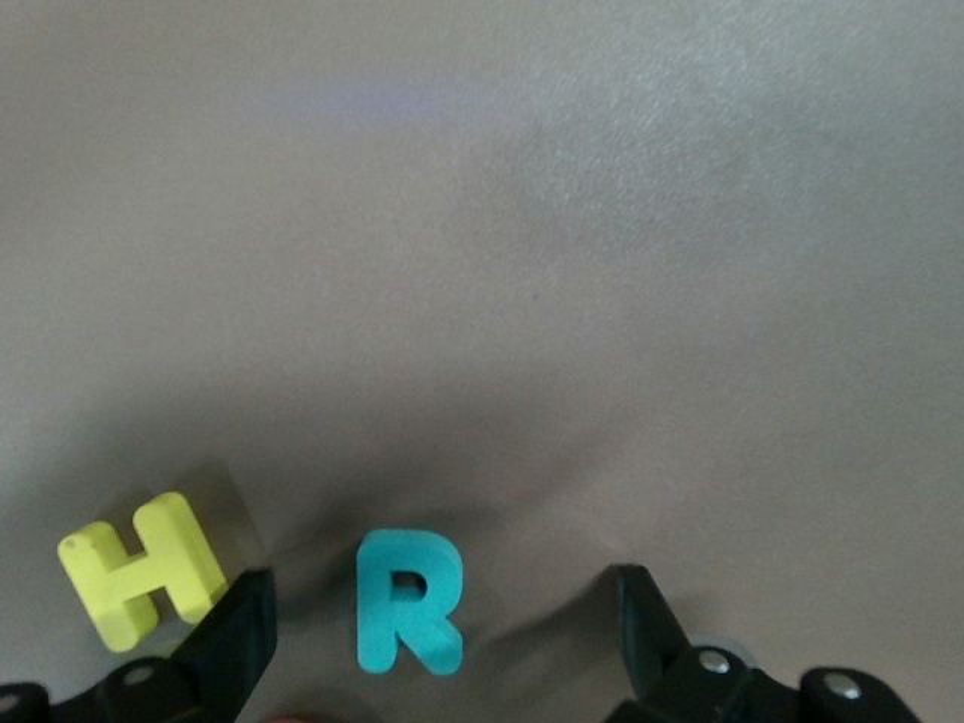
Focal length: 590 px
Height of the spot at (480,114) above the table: 0.0 cm
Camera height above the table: 13.9 cm
